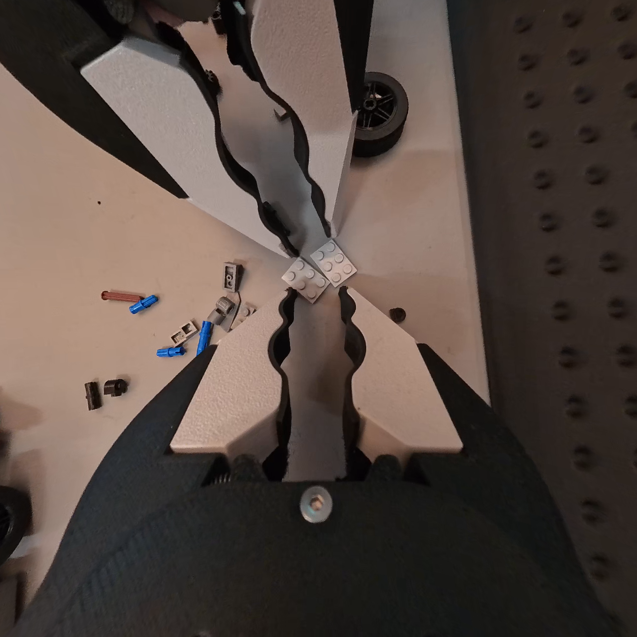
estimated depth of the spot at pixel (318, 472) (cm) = 14
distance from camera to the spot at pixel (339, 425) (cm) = 15
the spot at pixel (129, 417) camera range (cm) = 16
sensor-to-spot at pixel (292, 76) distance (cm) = 8
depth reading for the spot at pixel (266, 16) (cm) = 7
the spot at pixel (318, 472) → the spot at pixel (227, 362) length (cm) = 10
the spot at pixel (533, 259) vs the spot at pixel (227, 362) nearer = spot at pixel (227, 362)
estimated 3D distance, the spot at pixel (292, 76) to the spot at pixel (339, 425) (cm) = 15
